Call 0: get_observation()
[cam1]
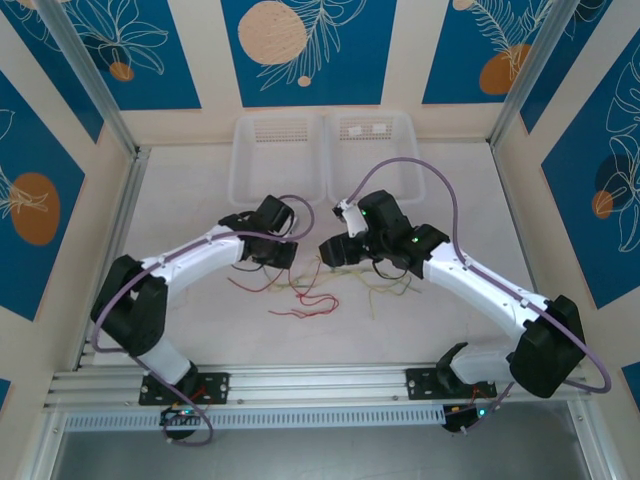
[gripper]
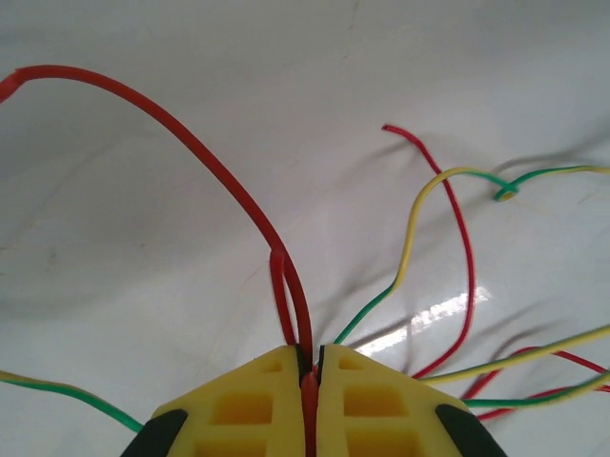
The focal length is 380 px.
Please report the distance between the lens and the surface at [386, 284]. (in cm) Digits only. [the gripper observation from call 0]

17.3

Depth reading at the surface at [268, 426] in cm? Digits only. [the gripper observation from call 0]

5.9

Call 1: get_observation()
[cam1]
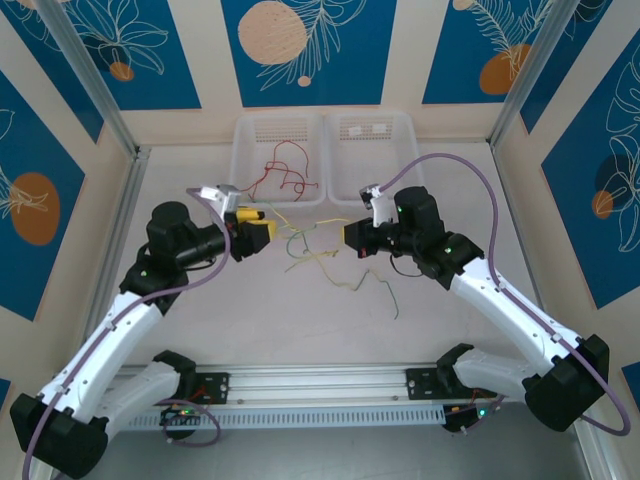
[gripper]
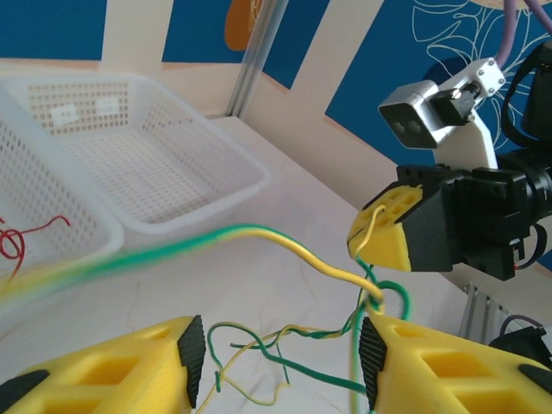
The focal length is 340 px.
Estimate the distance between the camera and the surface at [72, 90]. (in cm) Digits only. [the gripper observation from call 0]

14.2

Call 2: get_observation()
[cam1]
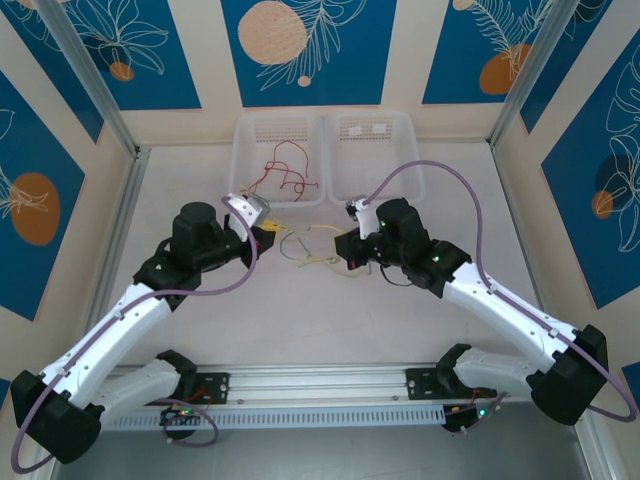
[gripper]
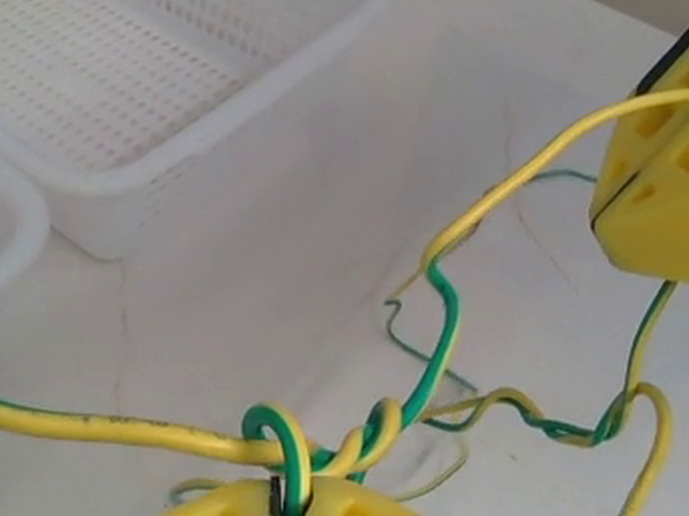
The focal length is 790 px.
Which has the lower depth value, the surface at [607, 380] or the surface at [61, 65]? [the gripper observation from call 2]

surface at [607, 380]

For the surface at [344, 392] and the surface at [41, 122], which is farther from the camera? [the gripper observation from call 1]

surface at [41, 122]

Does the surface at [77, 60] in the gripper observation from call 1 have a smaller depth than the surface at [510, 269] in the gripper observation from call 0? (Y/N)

N

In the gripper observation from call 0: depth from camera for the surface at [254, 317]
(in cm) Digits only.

16.4

